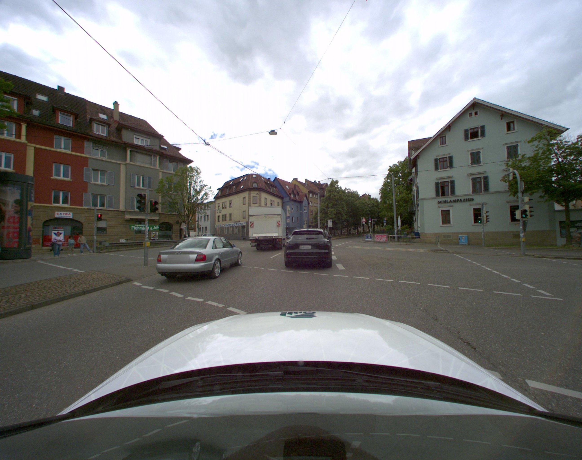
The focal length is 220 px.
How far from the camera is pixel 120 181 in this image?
30.2 metres

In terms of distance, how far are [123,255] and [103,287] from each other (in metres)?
11.6

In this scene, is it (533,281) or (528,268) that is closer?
(533,281)

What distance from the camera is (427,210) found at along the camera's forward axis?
2767 cm

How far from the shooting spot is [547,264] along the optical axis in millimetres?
9717

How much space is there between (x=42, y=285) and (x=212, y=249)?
4138 mm

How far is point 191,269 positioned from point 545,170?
28194 millimetres

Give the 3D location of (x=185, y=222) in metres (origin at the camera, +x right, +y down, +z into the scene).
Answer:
(-15.34, -0.90, 30.46)

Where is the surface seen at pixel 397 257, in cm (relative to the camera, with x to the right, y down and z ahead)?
(567, 157, 1203)

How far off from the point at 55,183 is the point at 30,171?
2.14 meters

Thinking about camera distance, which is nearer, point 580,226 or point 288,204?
point 580,226

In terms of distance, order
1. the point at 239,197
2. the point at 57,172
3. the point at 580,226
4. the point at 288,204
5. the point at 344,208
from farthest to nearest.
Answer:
1. the point at 288,204
2. the point at 239,197
3. the point at 344,208
4. the point at 57,172
5. the point at 580,226

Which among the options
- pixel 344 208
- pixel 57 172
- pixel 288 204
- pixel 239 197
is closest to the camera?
pixel 57 172

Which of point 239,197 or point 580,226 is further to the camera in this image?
point 239,197

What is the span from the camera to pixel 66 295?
194 inches

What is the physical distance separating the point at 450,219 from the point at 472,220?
81.3 inches

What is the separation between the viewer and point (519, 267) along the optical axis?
349 inches

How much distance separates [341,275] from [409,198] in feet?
148

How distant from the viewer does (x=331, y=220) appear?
4581 centimetres

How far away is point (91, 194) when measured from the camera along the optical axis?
92.1 feet

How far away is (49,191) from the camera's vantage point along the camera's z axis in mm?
25231

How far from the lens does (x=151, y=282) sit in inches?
256

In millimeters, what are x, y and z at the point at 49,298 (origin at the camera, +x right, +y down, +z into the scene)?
(-5284, 1480, 4676)
